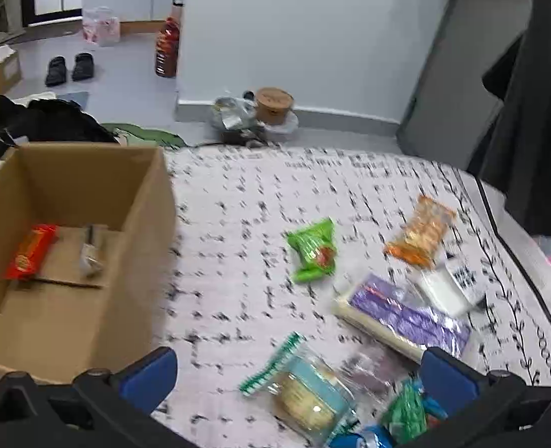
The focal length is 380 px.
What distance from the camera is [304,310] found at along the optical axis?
0.303 m

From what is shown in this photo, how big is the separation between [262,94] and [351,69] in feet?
1.168

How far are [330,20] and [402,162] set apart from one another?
3.077 ft

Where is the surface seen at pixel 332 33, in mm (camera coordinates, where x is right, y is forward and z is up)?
(188, 1200, 680)

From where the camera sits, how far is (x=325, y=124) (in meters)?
1.440

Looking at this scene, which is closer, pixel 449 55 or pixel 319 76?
pixel 449 55

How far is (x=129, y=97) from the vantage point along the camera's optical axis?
1442 mm

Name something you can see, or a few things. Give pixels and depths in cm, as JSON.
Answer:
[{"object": "orange cracker pack", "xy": [422, 232], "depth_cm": 34.9}, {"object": "white pack", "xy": [446, 282], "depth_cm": 31.1}, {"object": "red bar", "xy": [31, 252], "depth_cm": 27.9}, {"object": "small silvery packet", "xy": [89, 255], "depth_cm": 28.4}, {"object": "green packet", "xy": [312, 249], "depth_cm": 31.8}, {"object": "open cardboard box", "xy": [143, 206], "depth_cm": 23.7}]

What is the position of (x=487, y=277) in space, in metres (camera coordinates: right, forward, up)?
(0.219, 0.341, -0.052)

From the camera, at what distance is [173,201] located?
31.2 centimetres

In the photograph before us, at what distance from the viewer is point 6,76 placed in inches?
54.09

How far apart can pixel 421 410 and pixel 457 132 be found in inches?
44.45

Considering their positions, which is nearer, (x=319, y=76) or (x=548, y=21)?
(x=548, y=21)

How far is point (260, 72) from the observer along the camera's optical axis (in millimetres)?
1292

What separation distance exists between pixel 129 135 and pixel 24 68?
3.777ft

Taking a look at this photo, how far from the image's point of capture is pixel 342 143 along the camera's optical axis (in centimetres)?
141.0

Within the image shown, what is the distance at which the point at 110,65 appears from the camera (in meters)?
1.676

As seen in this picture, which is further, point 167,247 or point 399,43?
point 399,43
